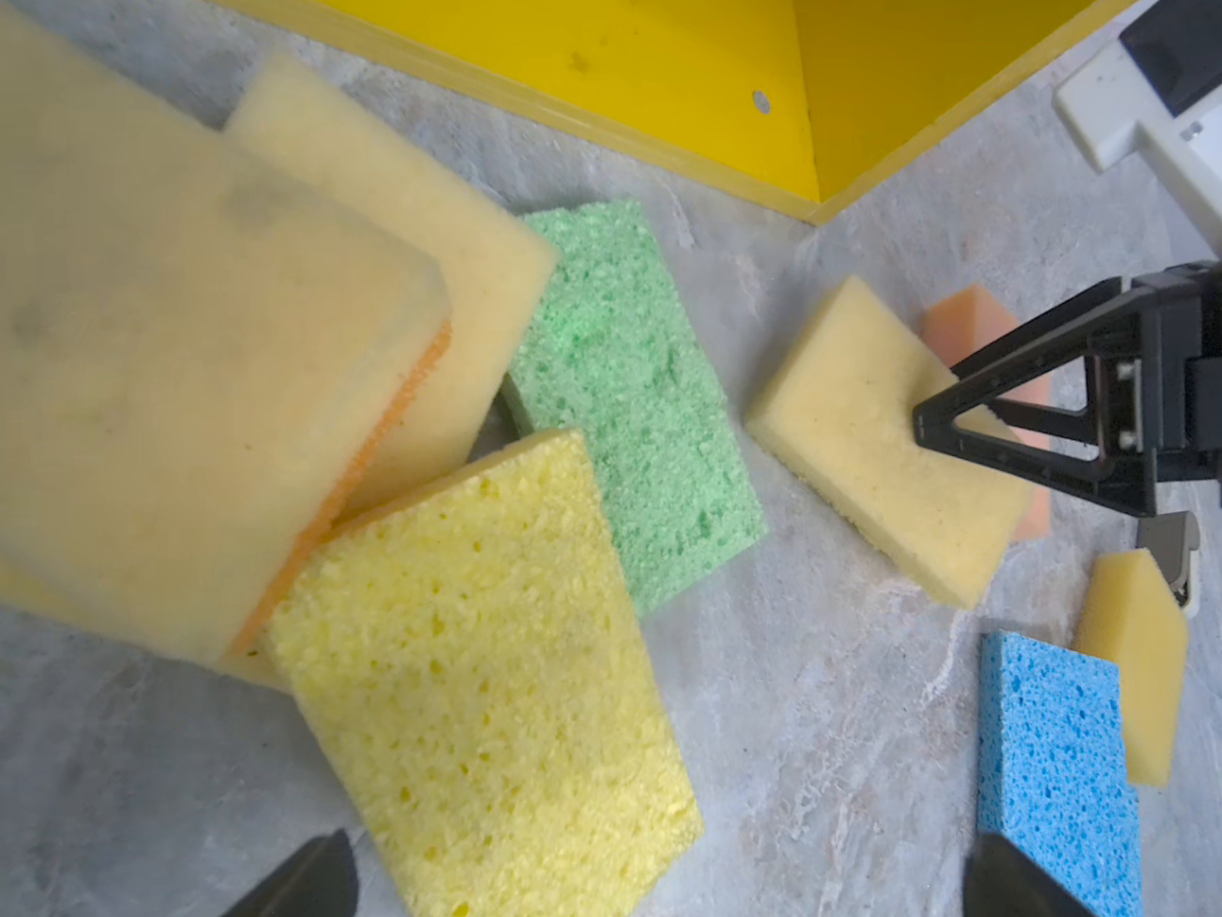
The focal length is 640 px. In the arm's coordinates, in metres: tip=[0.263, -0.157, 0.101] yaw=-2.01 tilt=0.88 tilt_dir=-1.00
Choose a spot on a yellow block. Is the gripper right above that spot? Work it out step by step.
Yellow block: at (89, 329)
Spot straight below the gripper: (499, 804)
Error right in the picture ≈ -0.082 m
Error up in the picture ≈ 0.080 m
Picture right, in the arm's axes = (cos(yaw), sin(yaw)) = (cos(-2.01), sin(-2.01)) = (-0.425, -0.905)
Picture up, in the arm's axes = (-sin(yaw), cos(yaw)) = (0.905, -0.425)
Move = error right · picture right + error up · picture up = -0.082 · (-0.425, -0.905) + 0.080 · (0.905, -0.425) = (0.107, 0.040) m
Target = tip + move = (0.263, -0.157) + (0.107, 0.040) = (0.370, -0.117) m
Length of the move = √(0.107² + 0.040²) = 0.114 m
Lined up (within 0.02 m)? 0.114 ≥ 0.02, so no
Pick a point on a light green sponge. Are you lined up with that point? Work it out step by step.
Light green sponge: at (612, 373)
Spot straight below the gripper: (499, 804)
Error right in the picture ≈ 0.033 m
Error up in the picture ≈ 0.111 m
Picture right, in the arm's axes = (cos(yaw), sin(yaw)) = (cos(-2.01), sin(-2.01)) = (-0.425, -0.905)
Picture up, in the arm's axes = (-sin(yaw), cos(yaw)) = (0.905, -0.425)
Move = error right · picture right + error up · picture up = 0.033 · (-0.425, -0.905) + 0.111 · (0.905, -0.425) = (0.086, -0.077) m
Target = tip + move = (0.263, -0.157) + (0.086, -0.077) = (0.349, -0.234) m
Length of the move = √(0.086² + (-0.077)²) = 0.115 m
Lined up (within 0.02 m)? 0.115 ≥ 0.02, so no
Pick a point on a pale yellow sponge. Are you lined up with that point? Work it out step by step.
Pale yellow sponge: at (455, 633)
Spot straight below the gripper: (499, 804)
Error right in the picture ≈ -0.015 m
Error up in the picture ≈ 0.035 m
Picture right, in the arm's axes = (cos(yaw), sin(yaw)) = (cos(-2.01), sin(-2.01)) = (-0.425, -0.905)
Picture up, in the arm's axes = (-sin(yaw), cos(yaw)) = (0.905, -0.425)
Move = error right · picture right + error up · picture up = -0.015 · (-0.425, -0.905) + 0.035 · (0.905, -0.425) = (0.038, -0.001) m
Target = tip + move = (0.263, -0.157) + (0.038, -0.001) = (0.301, -0.158) m
Length of the move = √(0.038² + (-0.001)²) = 0.038 m
Lined up (within 0.02 m)? 0.038 ≥ 0.02, so no
